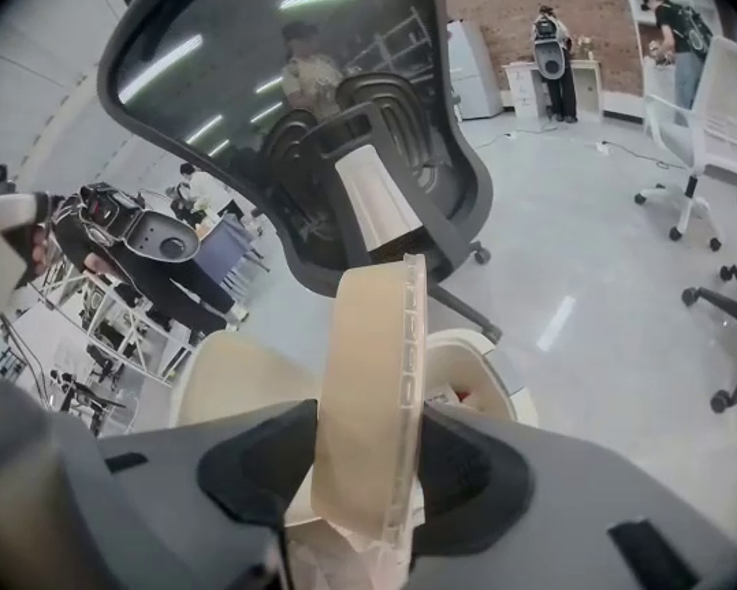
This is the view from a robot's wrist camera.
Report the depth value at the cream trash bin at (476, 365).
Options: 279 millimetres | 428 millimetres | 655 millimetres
279 millimetres
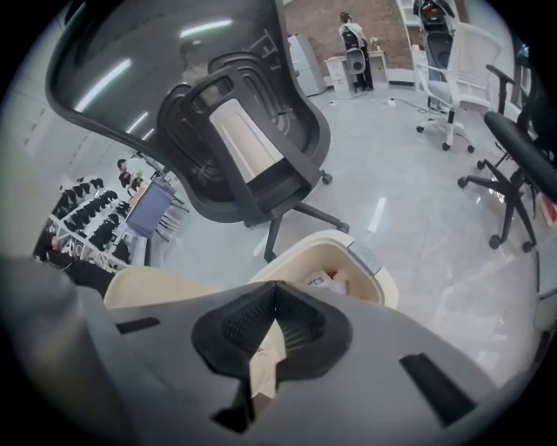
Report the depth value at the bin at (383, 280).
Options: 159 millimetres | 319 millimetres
159 millimetres
